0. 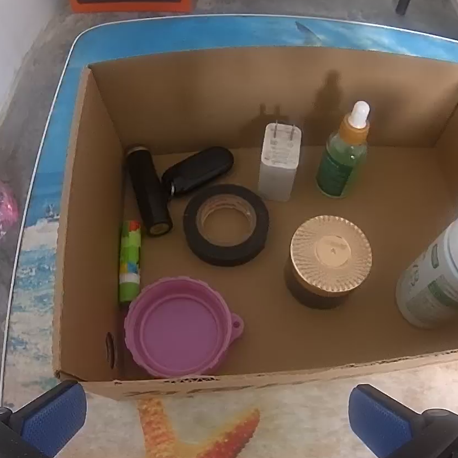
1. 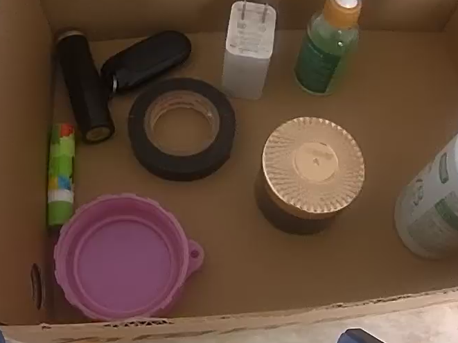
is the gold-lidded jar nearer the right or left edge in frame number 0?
right
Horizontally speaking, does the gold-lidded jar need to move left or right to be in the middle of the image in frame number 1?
left
